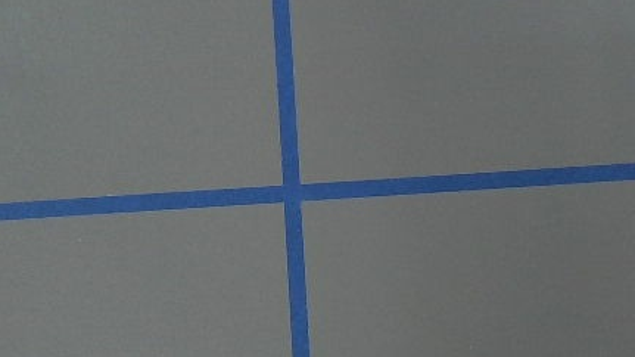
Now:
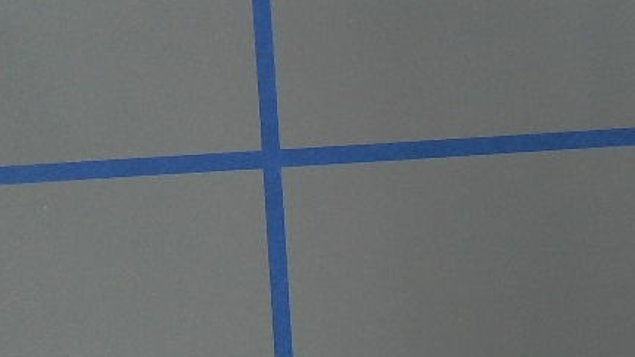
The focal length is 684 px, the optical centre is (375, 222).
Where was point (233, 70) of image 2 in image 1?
[256, 109]
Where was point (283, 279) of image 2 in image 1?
[303, 307]
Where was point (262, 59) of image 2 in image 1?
[284, 99]
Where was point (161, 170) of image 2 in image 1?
[188, 204]
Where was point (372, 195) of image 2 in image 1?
[387, 227]
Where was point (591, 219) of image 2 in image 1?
[597, 249]
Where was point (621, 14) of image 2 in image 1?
[623, 55]
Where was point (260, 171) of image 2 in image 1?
[281, 205]
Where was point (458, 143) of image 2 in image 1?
[470, 178]
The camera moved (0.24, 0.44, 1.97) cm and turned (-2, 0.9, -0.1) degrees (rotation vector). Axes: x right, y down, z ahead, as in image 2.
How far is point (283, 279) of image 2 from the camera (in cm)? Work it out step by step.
Same point in image 1: (303, 307)
Lens distortion: small
Corrected for the turn = (303, 307) rotated by (2, -0.9, 0.1) degrees = (292, 283)
Disparity in x = 292 - 283 = 9 px, too small to triangulate
Depth by eye ≈ 38.2 cm
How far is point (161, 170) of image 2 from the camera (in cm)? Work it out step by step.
Same point in image 1: (188, 204)
Lens distortion: small
Corrected for the turn = (188, 204) rotated by (2, -0.9, 0.1) degrees = (176, 180)
Disparity in x = 176 - 161 = 15 px
Pixels from centre = 176 - 375 = -199 px
Depth = (focal length × move right - pixels from centre × move ahead) / disparity = (684 × 0.24 - (-199) × 1.97) / 15 = (164.16 - (-392.03)) / 15 = 556.19 / 15 = 37.1 cm
